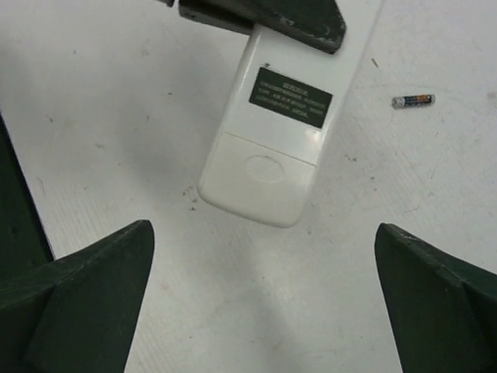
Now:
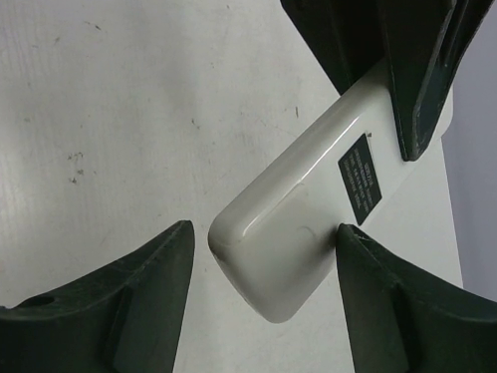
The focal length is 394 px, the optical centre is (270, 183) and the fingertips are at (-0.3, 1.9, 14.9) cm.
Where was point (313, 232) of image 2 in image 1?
[263, 156]
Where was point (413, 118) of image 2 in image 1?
[290, 27]
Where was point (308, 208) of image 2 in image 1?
[243, 142]
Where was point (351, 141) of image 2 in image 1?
[252, 80]
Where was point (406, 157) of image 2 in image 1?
[328, 50]
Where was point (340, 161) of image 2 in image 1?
[250, 99]
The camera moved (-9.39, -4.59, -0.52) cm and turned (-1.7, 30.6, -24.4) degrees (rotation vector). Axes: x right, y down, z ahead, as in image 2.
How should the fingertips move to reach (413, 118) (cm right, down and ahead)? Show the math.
Match in image 1: (290, 27)
Lens distortion: small
Without the rotation = (290, 27) rotated by (1.7, -30.6, 24.4) degrees = (146, -22)
Disparity in x = 146 − 413 = -267 px
Pixels from centre = 146 − 270 = -124 px
Depth = (focal length × move right − pixels from centre × move ahead) / disparity = (394 × (-9.39) − (-124) × (-0.52)) / (-267) = (-3699.66 − 64.48) / (-267) = -3764.14 / (-267) = 14.1 cm
Right of the camera = (x − centre x) × depth / focal length = (413 − 270) × 14.1 / 394 = 5.1 cm
Down from the camera = (y − centre y) × depth / focal length = (118 − 183) × 14.1 / 394 = -2.3 cm
From the fingertips = (right, down, depth) − fingertips = (5.1, -2.3, 14.1) − (-0.3, 1.9, 14.9) = (5.4, -4.2, -0.8) cm
Is that point where the fingertips would close? no
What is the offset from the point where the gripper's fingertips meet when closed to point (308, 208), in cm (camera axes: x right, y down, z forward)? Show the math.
Match in image 1: (243, 142)
Lens distortion: small
Without the rotation = (243, 142) rotated by (1.7, -30.6, 24.4) degrees = (35, 61)
Disparity in x = 35 − 308 = -273 px
Pixels from centre = 35 − 270 = -235 px
Depth = (focal length × move right − pixels from centre × move ahead) / disparity = (394 × (-9.39) − (-235) × (-0.52)) / (-273) = (-3699.66 − 122.2) / (-273) = -3821.86 / (-273) = 14.0 cm
Right of the camera = (x − centre x) × depth / focal length = (308 − 270) × 14.0 / 394 = 1.4 cm
Down from the camera = (y − centre y) × depth / focal length = (208 − 183) × 14.0 / 394 = 0.9 cm
From the fingertips = (right, down, depth) − fingertips = (1.4, 0.9, 14.0) − (-0.3, 1.9, 14.9) = (1.7, -1.0, -0.9) cm
Is that point where the fingertips would close? maybe
